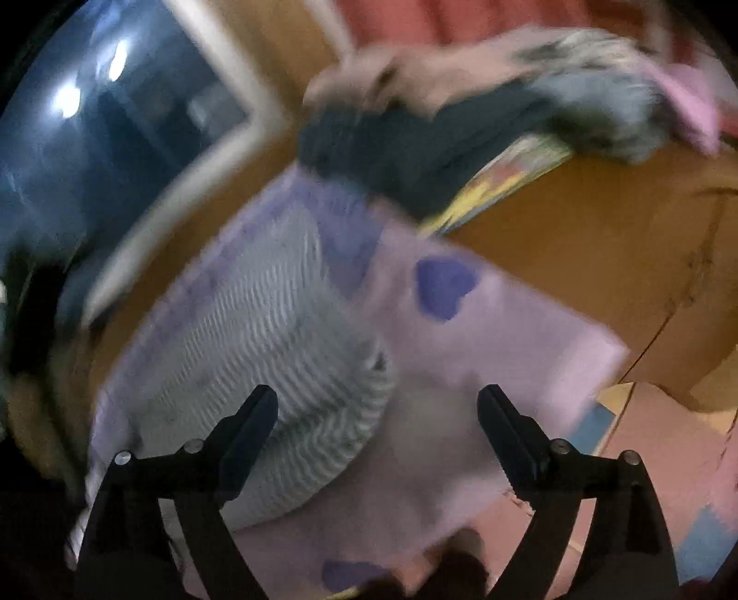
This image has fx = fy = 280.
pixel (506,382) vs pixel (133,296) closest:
pixel (506,382)
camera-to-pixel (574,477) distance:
2.1 in
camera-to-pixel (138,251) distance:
15.1 in
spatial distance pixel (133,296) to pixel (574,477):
22.5 in
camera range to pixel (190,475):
2.2 in
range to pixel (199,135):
14.3 in
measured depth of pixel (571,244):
5.8 in
